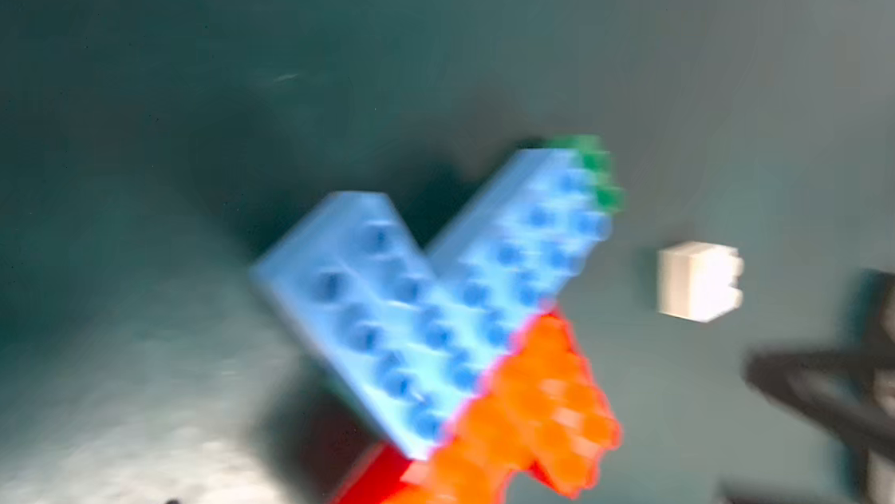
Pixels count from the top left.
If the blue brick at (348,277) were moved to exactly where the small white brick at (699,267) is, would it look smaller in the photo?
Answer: Yes
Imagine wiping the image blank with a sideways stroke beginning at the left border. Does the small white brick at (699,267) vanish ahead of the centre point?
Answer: No
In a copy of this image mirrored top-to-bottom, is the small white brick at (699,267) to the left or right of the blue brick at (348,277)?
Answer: Right
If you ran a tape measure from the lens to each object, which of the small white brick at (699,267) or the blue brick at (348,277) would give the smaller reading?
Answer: The blue brick
